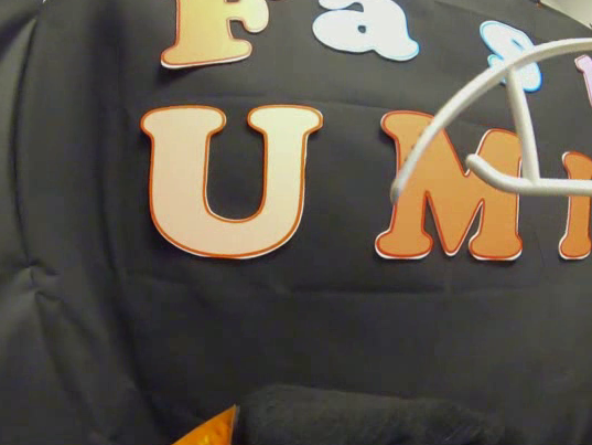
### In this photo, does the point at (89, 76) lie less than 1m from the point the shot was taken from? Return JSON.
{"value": true}

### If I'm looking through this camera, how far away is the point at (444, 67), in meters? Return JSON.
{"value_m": 0.641}

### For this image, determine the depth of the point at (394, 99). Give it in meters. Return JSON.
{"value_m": 0.639}

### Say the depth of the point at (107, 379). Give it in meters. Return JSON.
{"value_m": 0.626}

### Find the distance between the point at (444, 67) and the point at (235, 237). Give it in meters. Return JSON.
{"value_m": 0.596}

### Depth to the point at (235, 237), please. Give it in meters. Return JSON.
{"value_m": 0.631}

